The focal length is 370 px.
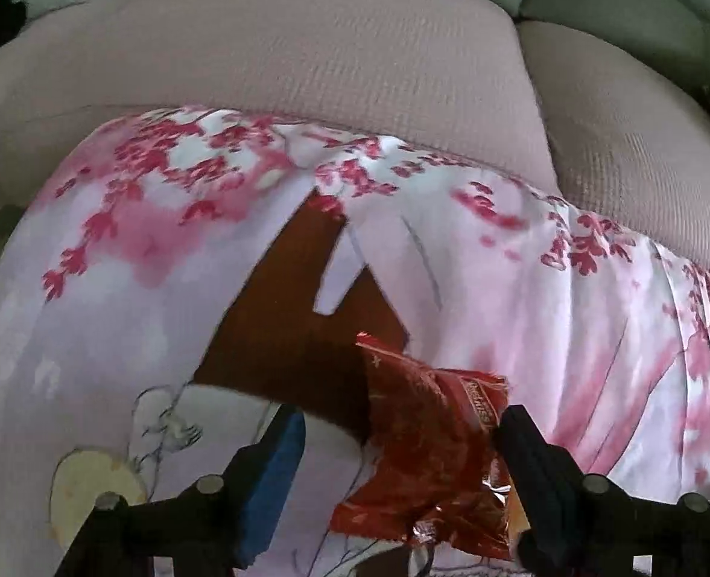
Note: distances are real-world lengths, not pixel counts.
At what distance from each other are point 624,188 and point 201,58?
425mm

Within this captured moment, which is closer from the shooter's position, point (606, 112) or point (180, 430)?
point (180, 430)

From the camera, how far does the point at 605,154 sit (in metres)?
0.296

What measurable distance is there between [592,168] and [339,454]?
339 millimetres

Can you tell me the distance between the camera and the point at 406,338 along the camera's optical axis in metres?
0.167

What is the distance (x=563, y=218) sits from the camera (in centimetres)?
22.1

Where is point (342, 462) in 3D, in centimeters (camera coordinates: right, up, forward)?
(-0.6, -6.9, 13.7)

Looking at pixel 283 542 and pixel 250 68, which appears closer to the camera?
pixel 283 542

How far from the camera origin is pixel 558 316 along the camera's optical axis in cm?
18.2

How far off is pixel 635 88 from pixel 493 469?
0.593 m

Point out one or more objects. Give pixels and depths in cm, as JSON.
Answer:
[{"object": "pink-covered sofa", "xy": [312, 35], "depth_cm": 31.6}, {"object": "pink cartoon-print cloth", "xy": [522, 276], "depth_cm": 19.0}, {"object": "red foil snack packet", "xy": [434, 445], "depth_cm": 11.3}]

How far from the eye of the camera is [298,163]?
0.210 m

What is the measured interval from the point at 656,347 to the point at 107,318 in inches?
12.63

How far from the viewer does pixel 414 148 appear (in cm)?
24.2

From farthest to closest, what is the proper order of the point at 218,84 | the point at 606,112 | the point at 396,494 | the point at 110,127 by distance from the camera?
the point at 606,112, the point at 218,84, the point at 110,127, the point at 396,494

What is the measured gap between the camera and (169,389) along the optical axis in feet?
0.468

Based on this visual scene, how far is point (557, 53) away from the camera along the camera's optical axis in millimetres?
435

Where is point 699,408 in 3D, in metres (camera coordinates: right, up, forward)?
(0.238, -0.080, 0.164)
